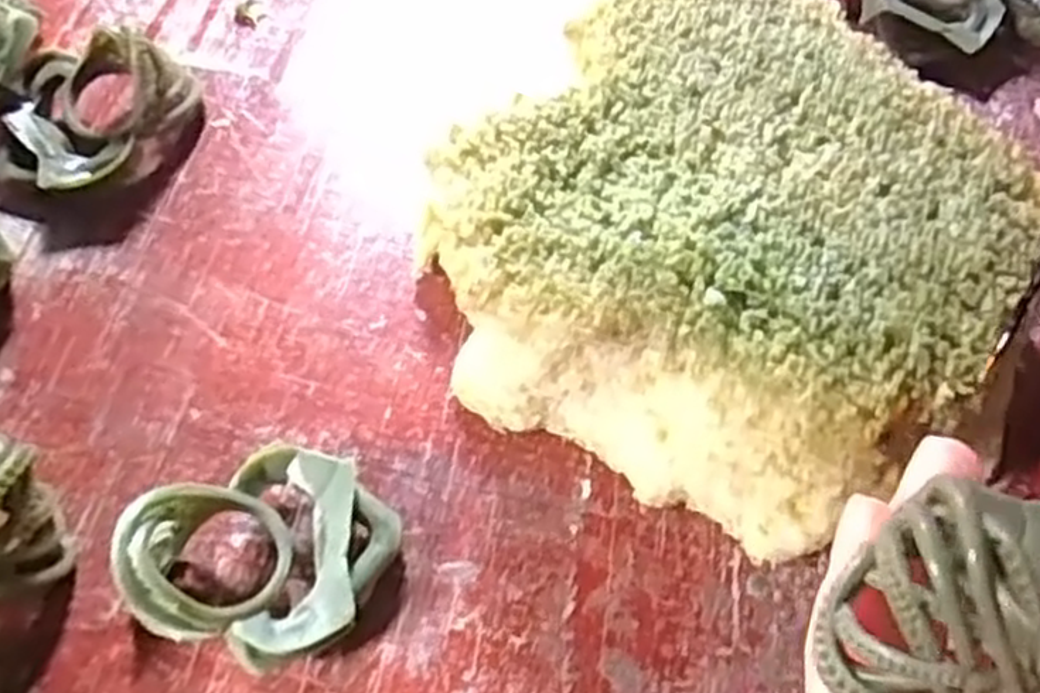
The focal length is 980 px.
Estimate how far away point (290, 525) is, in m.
0.150
